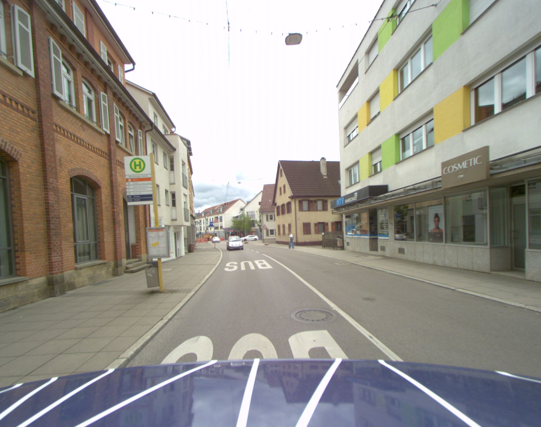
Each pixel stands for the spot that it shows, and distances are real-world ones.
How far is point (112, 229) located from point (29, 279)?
4.18 m

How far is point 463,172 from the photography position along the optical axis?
6940mm

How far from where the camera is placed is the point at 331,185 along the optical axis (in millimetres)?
30932

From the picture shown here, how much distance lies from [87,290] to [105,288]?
0.51m

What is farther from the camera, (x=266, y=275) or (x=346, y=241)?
(x=346, y=241)

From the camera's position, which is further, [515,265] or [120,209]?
[120,209]

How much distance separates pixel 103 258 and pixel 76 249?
1.09 meters

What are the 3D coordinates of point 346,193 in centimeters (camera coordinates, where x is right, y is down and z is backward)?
(555, -139, -1846)

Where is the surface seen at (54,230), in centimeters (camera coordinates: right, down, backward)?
(-607, 48, -645)

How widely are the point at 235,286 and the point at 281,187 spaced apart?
86.5 feet

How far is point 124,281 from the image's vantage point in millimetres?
9106

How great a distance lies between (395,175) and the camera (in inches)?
478

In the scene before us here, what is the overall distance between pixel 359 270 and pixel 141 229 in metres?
11.0

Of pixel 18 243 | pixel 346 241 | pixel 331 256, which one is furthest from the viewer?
pixel 346 241

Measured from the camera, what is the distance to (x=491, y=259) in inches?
289

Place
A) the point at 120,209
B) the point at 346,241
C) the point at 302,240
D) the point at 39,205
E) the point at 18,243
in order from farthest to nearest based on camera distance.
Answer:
the point at 302,240
the point at 346,241
the point at 120,209
the point at 39,205
the point at 18,243

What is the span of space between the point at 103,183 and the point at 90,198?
0.82 meters

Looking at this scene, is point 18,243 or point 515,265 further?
point 515,265

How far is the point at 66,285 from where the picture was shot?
682 cm

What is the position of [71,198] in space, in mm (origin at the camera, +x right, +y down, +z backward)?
(-6619, -486, -7765)

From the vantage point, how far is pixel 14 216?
18.1ft

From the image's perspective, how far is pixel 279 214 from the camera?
35.2 metres

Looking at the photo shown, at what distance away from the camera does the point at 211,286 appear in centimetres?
802
